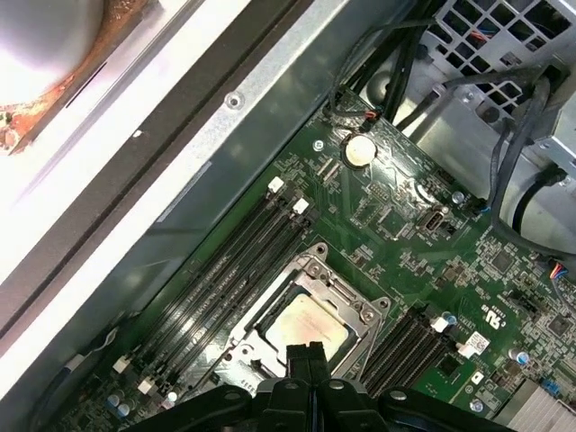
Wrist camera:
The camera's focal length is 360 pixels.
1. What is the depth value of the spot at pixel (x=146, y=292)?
about 21.3 cm
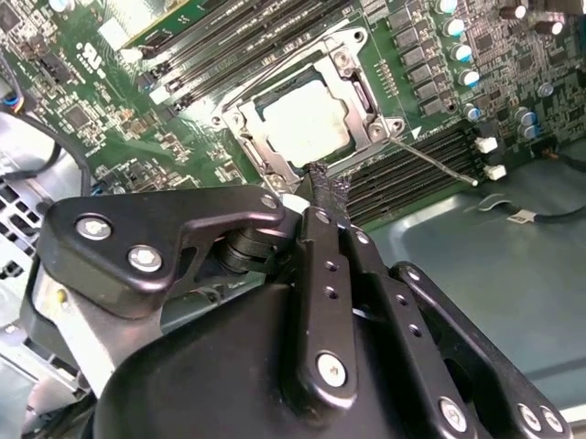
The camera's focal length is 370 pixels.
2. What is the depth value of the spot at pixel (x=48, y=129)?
about 21.9 cm
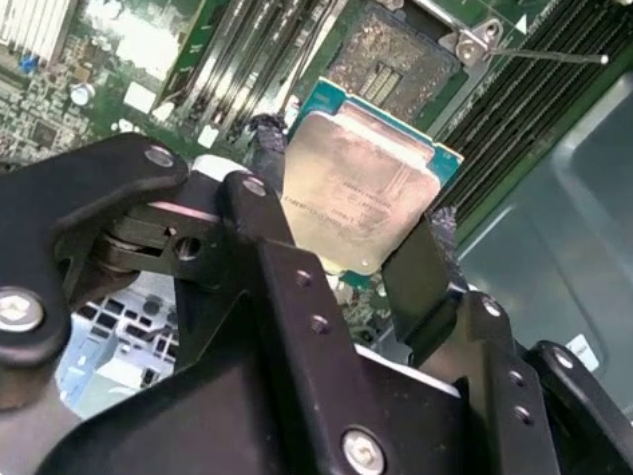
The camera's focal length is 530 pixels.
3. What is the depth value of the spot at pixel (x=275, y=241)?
about 9.7 cm
